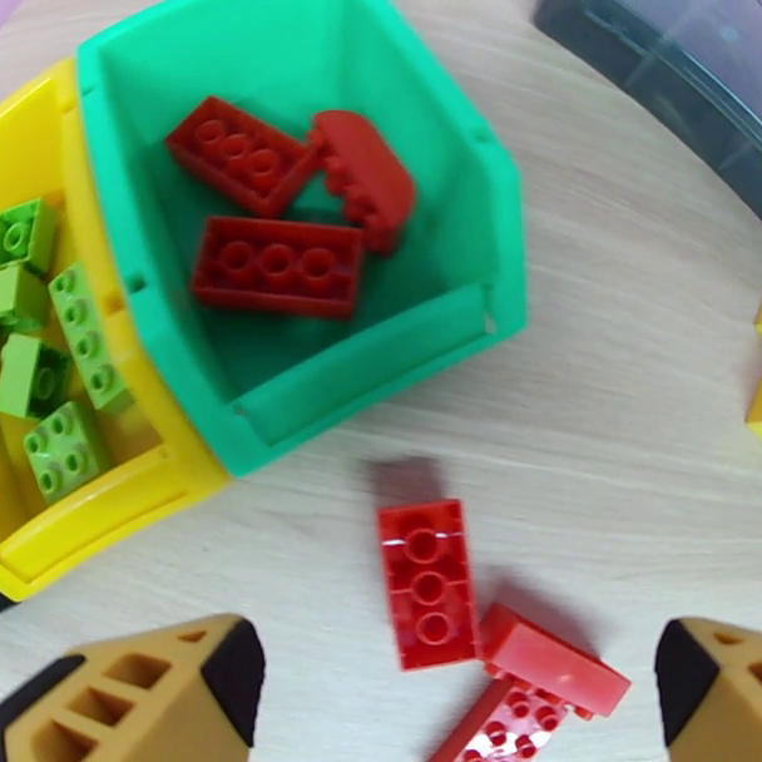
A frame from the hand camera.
Q: Judged from the camera's view, is the sentence 'the green lego at x=67, y=450 is not on the gripper's left' false or true?
A: false
Q: If someone crossed the green lego at x=67, y=450 over to the gripper's opposite side, would it move left or right as seen by the camera?
A: right
